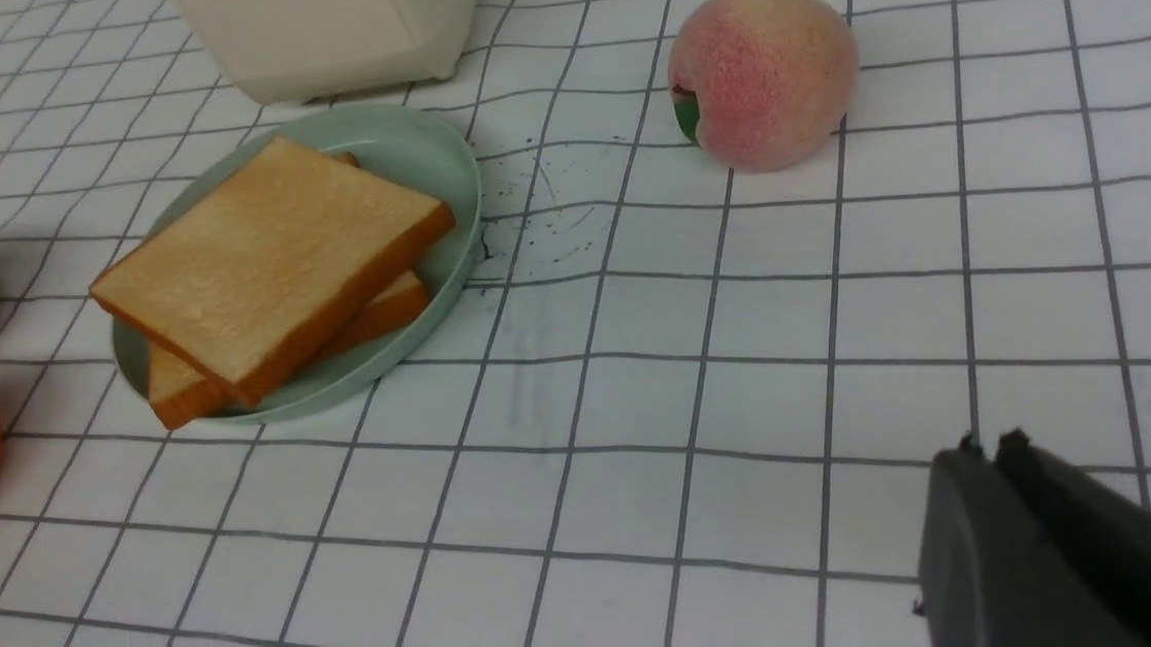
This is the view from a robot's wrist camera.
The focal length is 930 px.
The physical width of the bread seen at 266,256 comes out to 11 centimetres.
